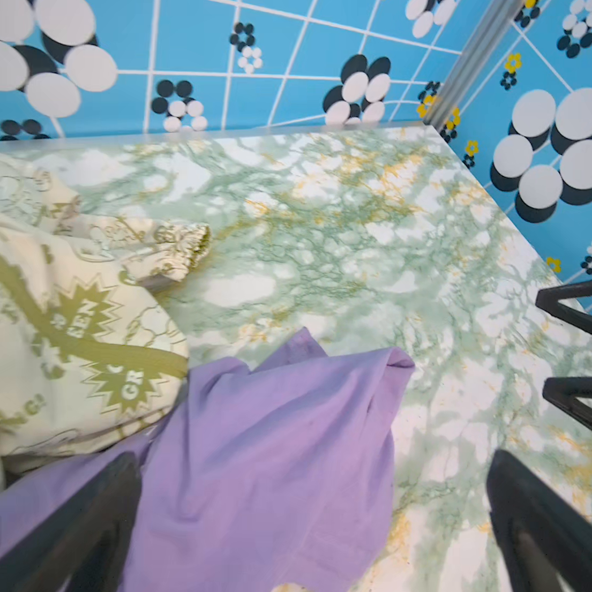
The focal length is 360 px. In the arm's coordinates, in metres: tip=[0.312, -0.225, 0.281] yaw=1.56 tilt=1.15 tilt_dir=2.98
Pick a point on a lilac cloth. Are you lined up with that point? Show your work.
Lilac cloth: at (266, 503)
Where the gripper would land if lowered vertically: (210, 533)
Offset right in the picture ≈ 0.039 m
Offset up in the picture ≈ 0.017 m
Picture right, in the arm's axes = (cos(yaw), sin(yaw)) = (cos(1.56), sin(1.56)) = (0.011, 1.000)
Picture up, in the arm's axes = (-sin(yaw), cos(yaw)) = (-1.000, 0.011)
Move = offset right · picture right + offset up · picture up = 0.039 · (0.011, 1.000) + 0.017 · (-1.000, 0.011) = (-0.017, 0.039) m
Goal = tip + move = (0.312, -0.225) + (-0.017, 0.039) = (0.295, -0.186) m
Length of the move = √((-0.017)² + 0.039²) = 0.043 m
Lined up (within 0.02 m)? 0.043 ≥ 0.02, so no
